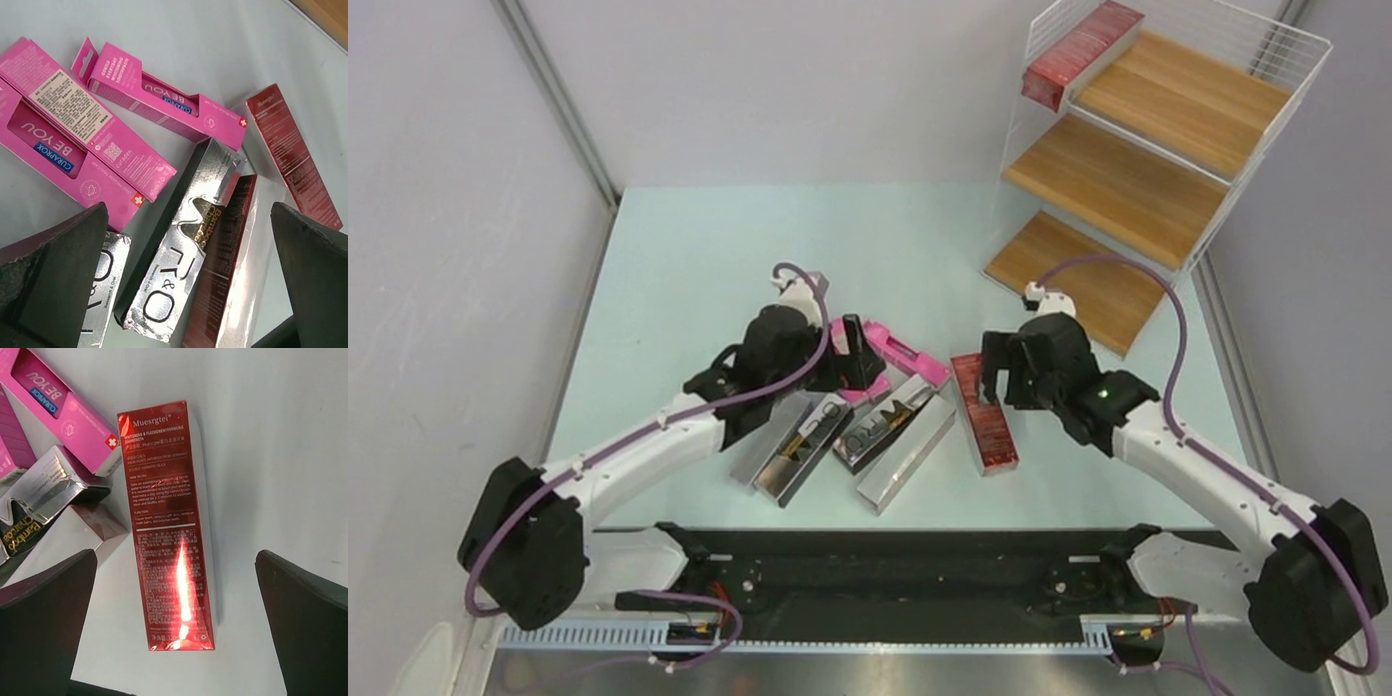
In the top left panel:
To reach the silver-grey carton located at (x=175, y=250), the hand has to go left.
The forward offset of the silver-grey carton located at (x=175, y=250) from the gripper's fingertips along the approach axis is 26 mm.
